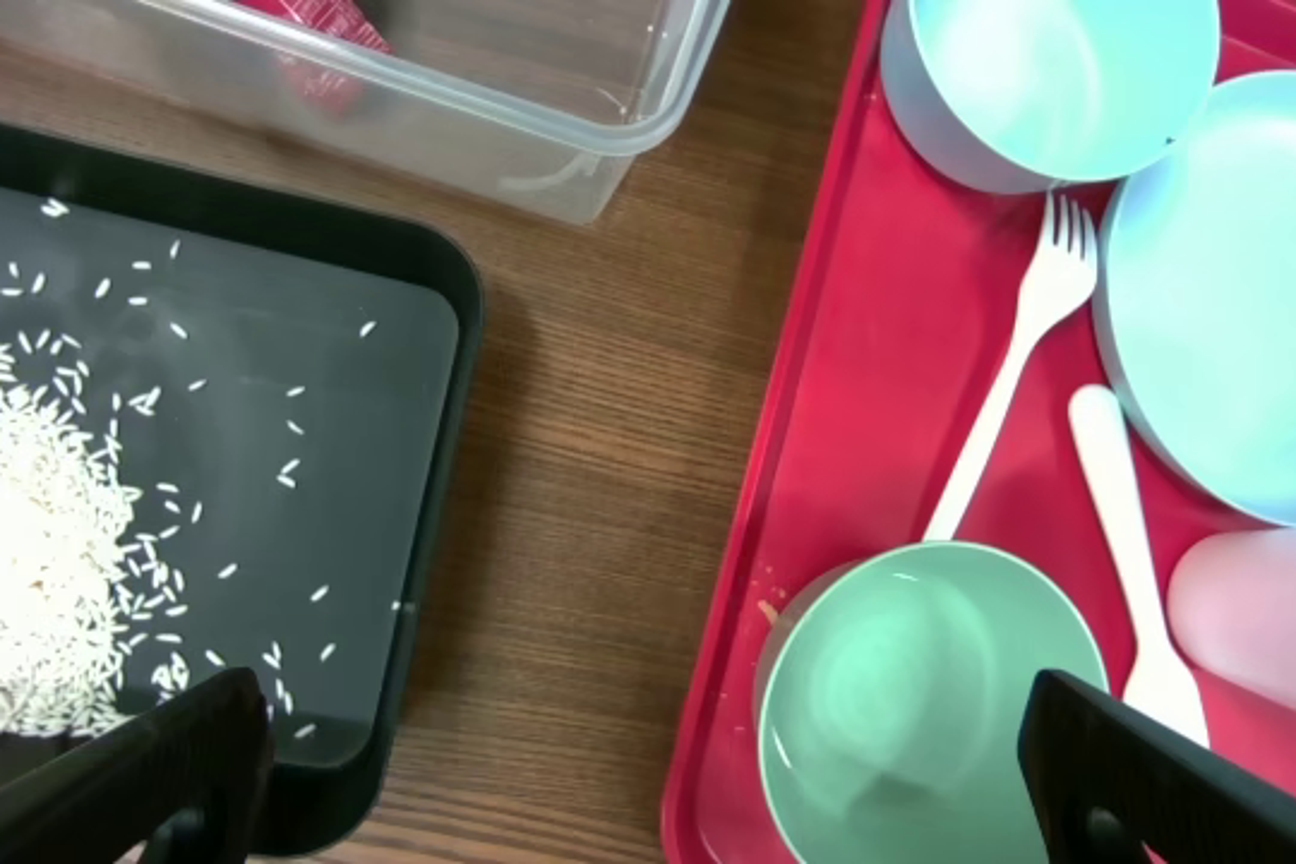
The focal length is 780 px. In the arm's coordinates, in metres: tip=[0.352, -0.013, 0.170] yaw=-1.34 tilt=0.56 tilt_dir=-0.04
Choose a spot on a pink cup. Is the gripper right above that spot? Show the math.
Pink cup: pixel (1292, 601)
Where the gripper would land: (561, 569)
Error right in the image ~ 0.237 m
Error up in the image ~ -0.005 m
Image right, in the arm's axes = (cos(yaw), sin(yaw)) = (cos(-1.34), sin(-1.34)) = (0.229, -0.973)
Image up, in the arm's axes = (-sin(yaw), cos(yaw)) = (0.973, 0.229)
Move = error right * image right + error up * image up = 0.237 * (0.229, -0.973) + (-0.005) * (0.973, 0.229) = (0.049, -0.232) m
New position = tip + move = (0.352, -0.013) + (0.049, -0.232) = (0.401, -0.245) m
Length of the move = sqrt(0.049**2 + (-0.232)**2) = 0.237 m
Lined up (within 0.02 m)? 0.237 >= 0.02, so no
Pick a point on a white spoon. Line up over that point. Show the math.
White spoon: pixel (1160, 687)
Where the gripper would land: (561, 569)
Error right in the image ~ 0.232 m
Error up in the image ~ -0.045 m
Image right, in the arm's axes = (cos(yaw), sin(yaw)) = (cos(-1.34), sin(-1.34)) = (0.229, -0.973)
Image up, in the arm's axes = (-sin(yaw), cos(yaw)) = (0.973, 0.229)
Move = error right * image right + error up * image up = 0.232 * (0.229, -0.973) + (-0.045) * (0.973, 0.229) = (0.009, -0.236) m
New position = tip + move = (0.352, -0.013) + (0.009, -0.236) = (0.361, -0.249) m
Length of the move = sqrt(0.009**2 + (-0.236)**2) = 0.236 m
Lined up before the move (within 0.02 m)? 0.236 >= 0.02, so no
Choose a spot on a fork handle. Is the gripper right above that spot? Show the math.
Fork handle: pixel (973, 459)
Where the gripper would land: (561, 569)
Error right in the image ~ 0.151 m
Error up in the image ~ 0.041 m
Image right, in the arm's axes = (cos(yaw), sin(yaw)) = (cos(-1.34), sin(-1.34)) = (0.229, -0.973)
Image up, in the arm's axes = (-sin(yaw), cos(yaw)) = (0.973, 0.229)
Move = error right * image right + error up * image up = 0.151 * (0.229, -0.973) + 0.041 * (0.973, 0.229) = (0.074, -0.138) m
New position = tip + move = (0.352, -0.013) + (0.074, -0.138) = (0.426, -0.151) m
Length of the move = sqrt(0.074**2 + (-0.138)**2) = 0.157 m
Lined up (within 0.02 m)? 0.157 >= 0.02, so no
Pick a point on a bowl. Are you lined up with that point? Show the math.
Bowl: pixel (1047, 92)
Where the gripper would land: (561, 569)
Error right in the image ~ 0.189 m
Error up in the image ~ 0.191 m
Image right, in the arm's axes = (cos(yaw), sin(yaw)) = (cos(-1.34), sin(-1.34)) = (0.229, -0.973)
Image up, in the arm's axes = (-sin(yaw), cos(yaw)) = (0.973, 0.229)
Move = error right * image right + error up * image up = 0.189 * (0.229, -0.973) + 0.191 * (0.973, 0.229) = (0.229, -0.140) m
New position = tip + move = (0.352, -0.013) + (0.229, -0.140) = (0.581, -0.153) m
Length of the move = sqrt(0.229**2 + (-0.140)**2) = 0.268 m
Lined up (within 0.02 m)? 0.268 >= 0.02, so no
